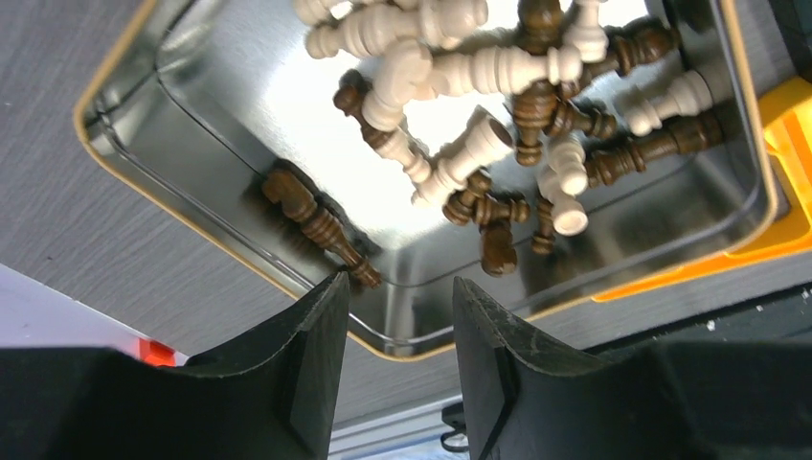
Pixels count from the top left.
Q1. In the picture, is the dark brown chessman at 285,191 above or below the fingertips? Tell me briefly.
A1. The dark brown chessman at 285,191 appears above the fingertips in the picture.

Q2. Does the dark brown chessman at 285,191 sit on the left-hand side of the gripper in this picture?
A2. Yes

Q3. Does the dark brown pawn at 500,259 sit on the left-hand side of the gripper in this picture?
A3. No

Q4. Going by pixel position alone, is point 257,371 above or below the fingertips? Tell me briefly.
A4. Point 257,371 appears below the fingertips in the photo.

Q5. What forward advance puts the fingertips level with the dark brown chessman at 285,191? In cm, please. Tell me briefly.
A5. Estimated 6.2cm.

